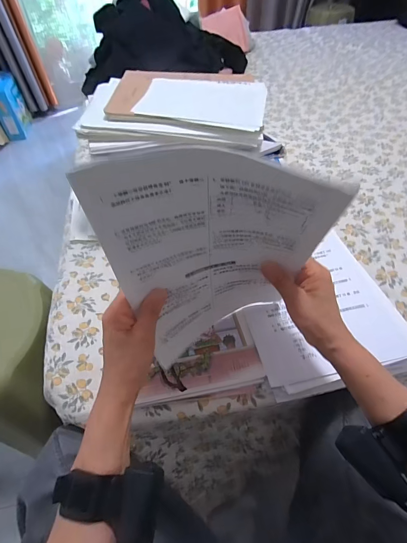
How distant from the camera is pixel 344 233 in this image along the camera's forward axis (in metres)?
0.621

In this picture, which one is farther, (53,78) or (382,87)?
(53,78)

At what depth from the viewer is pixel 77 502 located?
0.281 meters

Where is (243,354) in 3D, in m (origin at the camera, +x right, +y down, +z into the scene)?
(0.057, 0.117, 0.436)

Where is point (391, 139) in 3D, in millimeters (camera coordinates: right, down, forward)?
(516, -363, 852)

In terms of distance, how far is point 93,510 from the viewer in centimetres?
28.1

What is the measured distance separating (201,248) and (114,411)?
0.188 metres

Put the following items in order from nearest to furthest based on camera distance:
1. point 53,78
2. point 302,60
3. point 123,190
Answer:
point 123,190 < point 302,60 < point 53,78

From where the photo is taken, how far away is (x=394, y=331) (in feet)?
1.455

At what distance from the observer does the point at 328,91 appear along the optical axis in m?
1.084

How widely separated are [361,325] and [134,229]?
376 millimetres

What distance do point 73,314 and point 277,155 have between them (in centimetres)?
46.0

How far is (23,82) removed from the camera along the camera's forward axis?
79.48 inches

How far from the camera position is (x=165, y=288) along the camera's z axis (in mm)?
362

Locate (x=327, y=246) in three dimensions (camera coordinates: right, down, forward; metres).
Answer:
(0.226, -0.046, 0.567)

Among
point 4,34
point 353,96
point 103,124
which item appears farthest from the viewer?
point 4,34

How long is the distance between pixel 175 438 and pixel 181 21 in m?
1.193

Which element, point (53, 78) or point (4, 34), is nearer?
point (4, 34)

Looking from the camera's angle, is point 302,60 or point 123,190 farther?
point 302,60

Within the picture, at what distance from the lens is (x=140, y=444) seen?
0.444m

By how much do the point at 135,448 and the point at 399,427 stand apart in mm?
333

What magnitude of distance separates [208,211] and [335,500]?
0.434m

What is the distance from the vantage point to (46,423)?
50.9 cm
